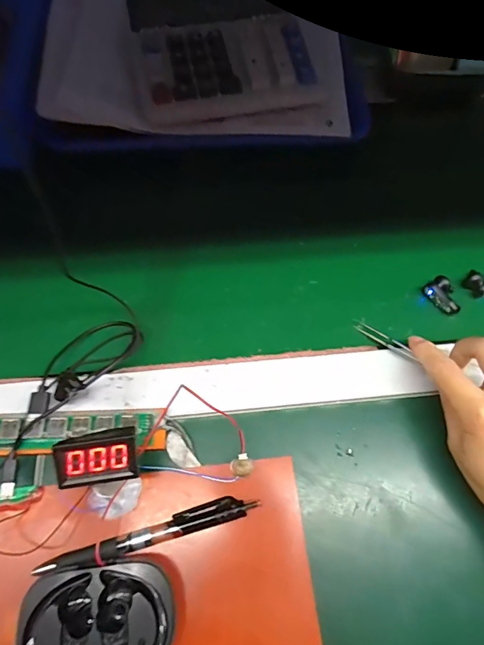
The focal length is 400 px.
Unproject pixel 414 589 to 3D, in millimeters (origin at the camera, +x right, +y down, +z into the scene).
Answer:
(119, 185, 278)

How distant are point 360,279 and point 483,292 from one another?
0.107 metres

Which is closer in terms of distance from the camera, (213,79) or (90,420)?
(90,420)

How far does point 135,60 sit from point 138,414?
351mm

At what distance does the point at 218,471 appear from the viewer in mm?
288

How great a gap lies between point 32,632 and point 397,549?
0.236 meters

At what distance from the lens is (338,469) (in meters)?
0.303

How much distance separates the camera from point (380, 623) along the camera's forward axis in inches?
10.60

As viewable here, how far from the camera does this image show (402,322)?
35.8 cm

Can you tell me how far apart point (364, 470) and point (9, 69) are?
474 mm

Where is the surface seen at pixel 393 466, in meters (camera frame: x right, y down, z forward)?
(0.113, 0.108, 0.301)

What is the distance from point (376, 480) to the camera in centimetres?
29.9

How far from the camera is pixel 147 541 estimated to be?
0.861 ft

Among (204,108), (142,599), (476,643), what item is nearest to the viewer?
(142,599)

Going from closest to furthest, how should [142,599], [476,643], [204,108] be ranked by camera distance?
[142,599] → [476,643] → [204,108]

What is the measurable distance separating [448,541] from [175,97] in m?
0.446

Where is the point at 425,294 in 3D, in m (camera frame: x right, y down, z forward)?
(0.165, -0.025, 0.362)

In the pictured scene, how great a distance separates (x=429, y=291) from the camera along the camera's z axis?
0.358m

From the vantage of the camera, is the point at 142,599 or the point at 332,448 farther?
the point at 332,448

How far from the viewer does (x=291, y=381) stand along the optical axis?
33.2cm

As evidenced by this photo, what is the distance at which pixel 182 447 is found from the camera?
0.304m

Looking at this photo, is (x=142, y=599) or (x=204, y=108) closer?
(x=142, y=599)

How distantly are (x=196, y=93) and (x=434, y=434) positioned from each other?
14.76 inches
